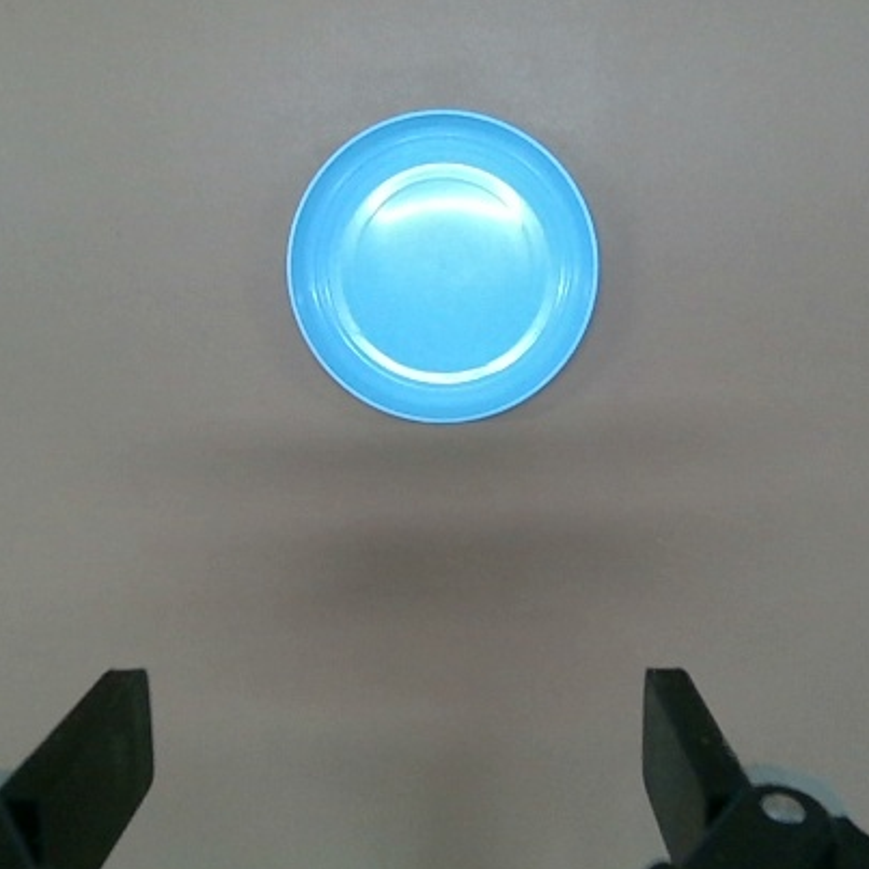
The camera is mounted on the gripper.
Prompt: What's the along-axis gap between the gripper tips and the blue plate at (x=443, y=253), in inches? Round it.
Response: 15 in in the pointing direction.

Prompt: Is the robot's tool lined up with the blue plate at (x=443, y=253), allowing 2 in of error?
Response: no

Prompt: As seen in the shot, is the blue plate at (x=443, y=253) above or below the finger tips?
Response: The blue plate at (x=443, y=253) appears above the finger tips in the shot.

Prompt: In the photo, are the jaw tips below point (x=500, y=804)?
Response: No.

